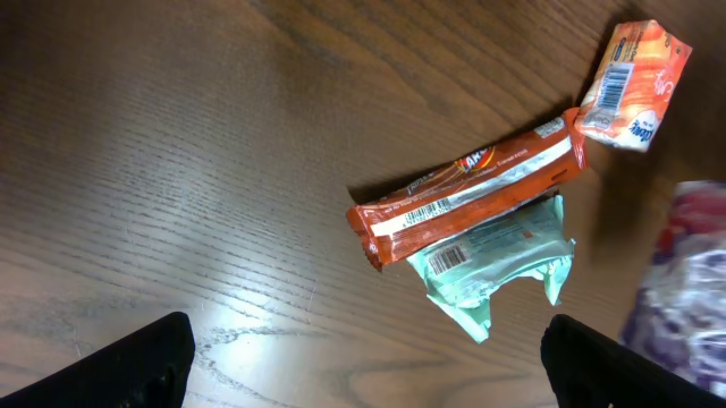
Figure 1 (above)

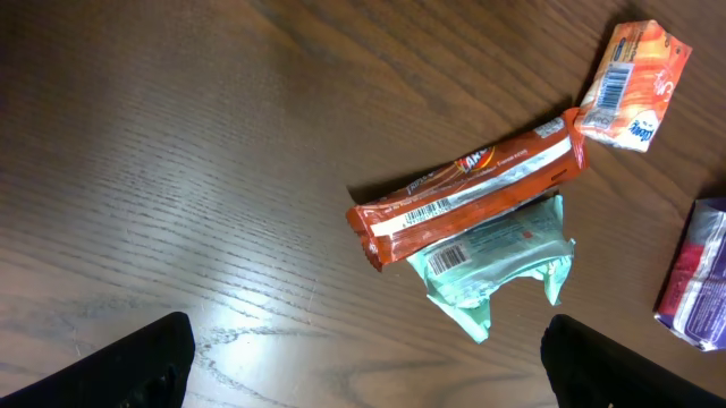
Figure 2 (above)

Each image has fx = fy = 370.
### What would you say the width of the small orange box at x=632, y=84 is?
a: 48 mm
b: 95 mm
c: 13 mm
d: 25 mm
a

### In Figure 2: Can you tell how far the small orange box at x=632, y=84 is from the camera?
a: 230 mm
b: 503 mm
a

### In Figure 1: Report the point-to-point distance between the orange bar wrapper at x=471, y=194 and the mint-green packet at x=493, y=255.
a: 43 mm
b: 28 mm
a

